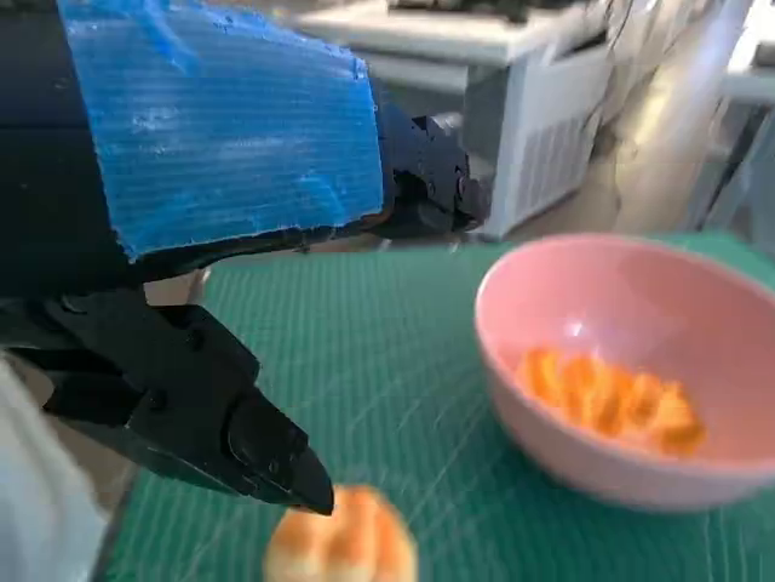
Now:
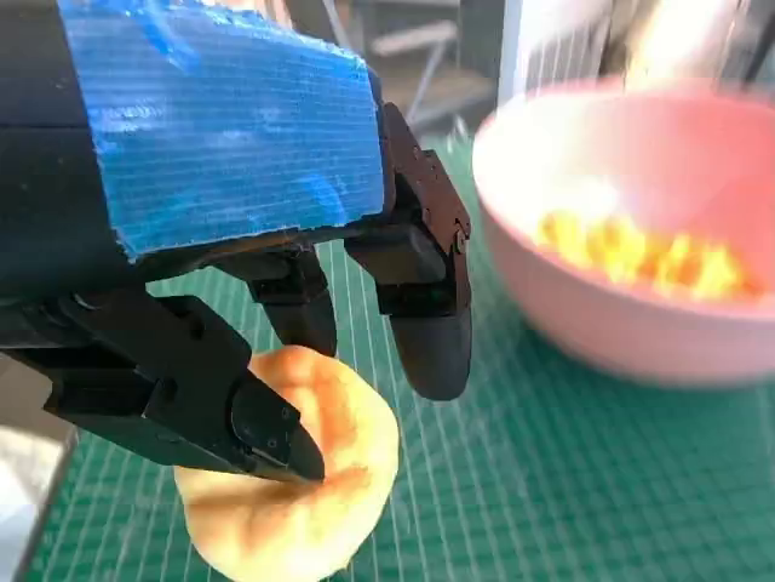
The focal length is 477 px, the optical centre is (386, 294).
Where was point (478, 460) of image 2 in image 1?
[469, 559]
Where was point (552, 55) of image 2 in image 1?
[547, 141]
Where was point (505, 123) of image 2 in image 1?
[504, 270]
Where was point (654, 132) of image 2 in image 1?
[626, 277]
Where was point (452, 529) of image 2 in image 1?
out of view
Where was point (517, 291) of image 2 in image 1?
[508, 420]
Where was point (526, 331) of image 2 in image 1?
[511, 443]
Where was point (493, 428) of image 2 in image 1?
[482, 531]
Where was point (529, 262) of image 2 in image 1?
[518, 406]
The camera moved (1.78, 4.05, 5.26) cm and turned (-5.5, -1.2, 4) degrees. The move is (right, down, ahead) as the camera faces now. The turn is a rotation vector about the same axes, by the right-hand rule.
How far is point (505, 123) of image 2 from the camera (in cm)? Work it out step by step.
Same point in image 1: (504, 270)
Lens distortion: small
With the camera's turn undone = (504, 270) rotated by (5.5, 1.2, -4) degrees = (512, 215)
Parallax in y = 215 − 123 = 92 px
Pixels from centre = 215 − 294 = -79 px
Depth = (focal length × move down − pixels from centre × move ahead) ÷ parallax = (477 × 4.05 − (-79) × 5.26) ÷ 92 = (1931.85 − (-415.54)) ÷ 92 = 2347.39 ÷ 92 = 25.5 cm
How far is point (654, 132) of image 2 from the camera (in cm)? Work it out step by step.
Same point in image 1: (626, 277)
Lens distortion: small
With the camera's turn undone = (626, 277) rotated by (5.5, 1.2, -4) degrees = (638, 213)
Parallax in y = 213 − 132 = 81 px
Pixels from centre = 213 − 294 = -81 px
Depth = (focal length × move down − pixels from centre × move ahead) ÷ parallax = (477 × 4.05 − (-81) × 5.26) ÷ 81 = (1931.85 − (-426.06)) ÷ 81 = 2357.91 ÷ 81 = 29.1 cm
